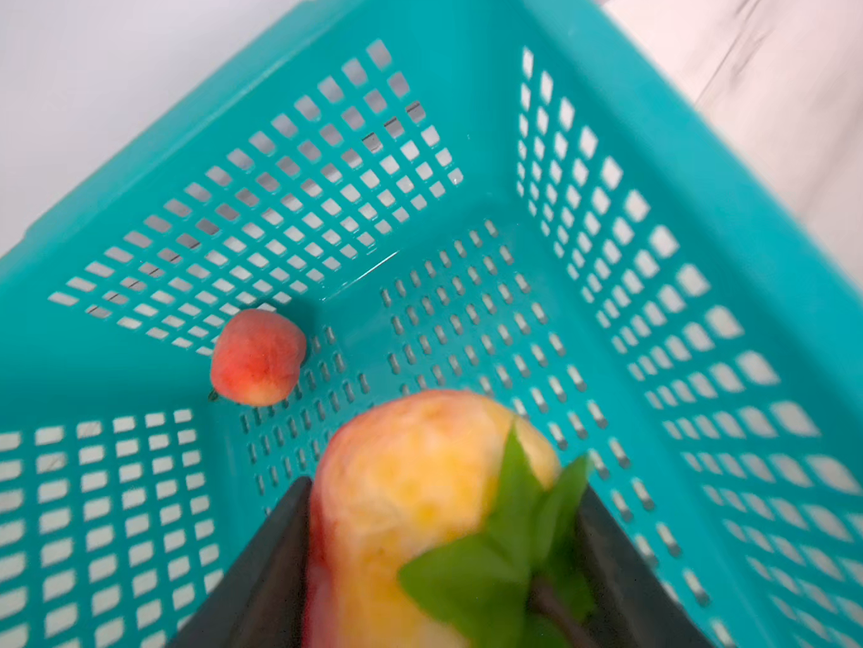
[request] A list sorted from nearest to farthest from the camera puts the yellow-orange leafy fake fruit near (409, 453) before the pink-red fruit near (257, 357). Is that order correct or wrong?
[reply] correct
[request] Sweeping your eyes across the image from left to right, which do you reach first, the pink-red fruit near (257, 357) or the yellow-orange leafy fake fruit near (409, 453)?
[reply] the pink-red fruit
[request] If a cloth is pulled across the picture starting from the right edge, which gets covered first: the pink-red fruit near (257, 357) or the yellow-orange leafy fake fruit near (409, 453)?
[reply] the yellow-orange leafy fake fruit
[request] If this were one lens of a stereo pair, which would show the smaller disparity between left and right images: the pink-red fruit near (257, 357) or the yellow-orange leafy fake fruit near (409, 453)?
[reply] the pink-red fruit
